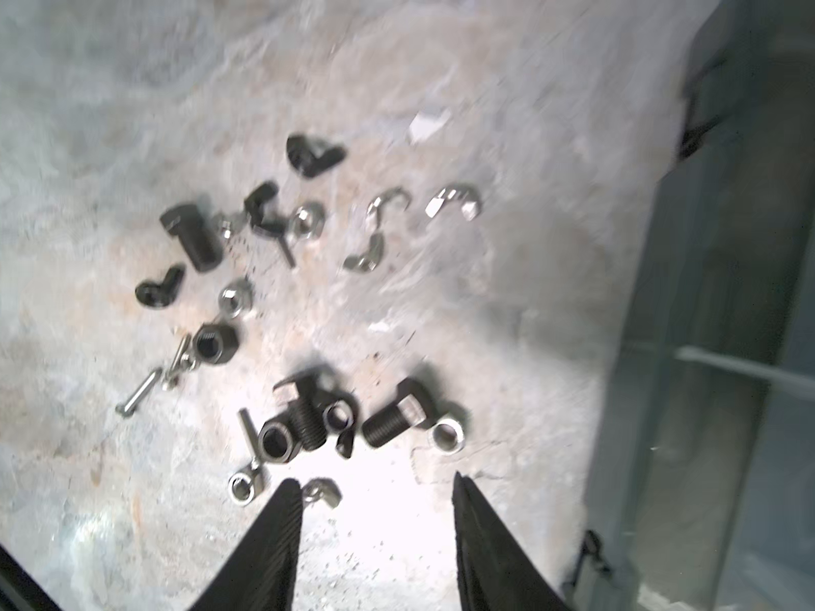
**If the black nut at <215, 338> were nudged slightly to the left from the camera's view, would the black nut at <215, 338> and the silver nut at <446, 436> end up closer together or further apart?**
further apart

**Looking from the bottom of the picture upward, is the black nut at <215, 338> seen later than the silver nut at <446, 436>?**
yes

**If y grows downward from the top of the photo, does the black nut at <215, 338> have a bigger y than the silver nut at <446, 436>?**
no

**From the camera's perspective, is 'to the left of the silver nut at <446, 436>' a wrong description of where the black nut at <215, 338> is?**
no

